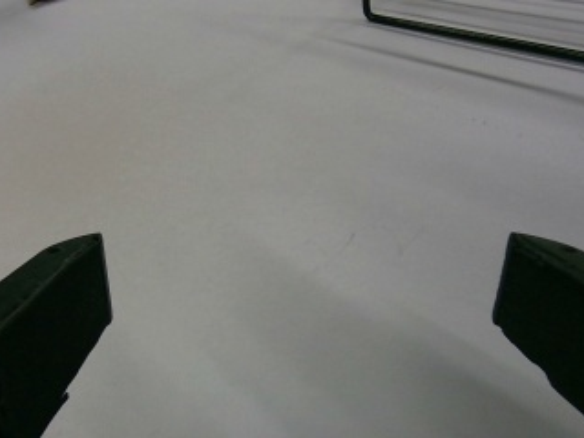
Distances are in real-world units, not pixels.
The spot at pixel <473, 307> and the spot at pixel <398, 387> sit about 1.4 inches from each other.
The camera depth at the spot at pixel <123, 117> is 9.2 inches.
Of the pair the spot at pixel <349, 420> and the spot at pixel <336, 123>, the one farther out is the spot at pixel <336, 123>.
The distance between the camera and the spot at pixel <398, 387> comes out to 4.8 inches.
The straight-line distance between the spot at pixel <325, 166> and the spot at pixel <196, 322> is 3.4 inches.
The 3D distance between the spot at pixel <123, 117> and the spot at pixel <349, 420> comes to 8.1 inches.
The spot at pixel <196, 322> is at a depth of 5.7 inches.
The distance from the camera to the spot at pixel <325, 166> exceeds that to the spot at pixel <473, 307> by 1.9 inches.
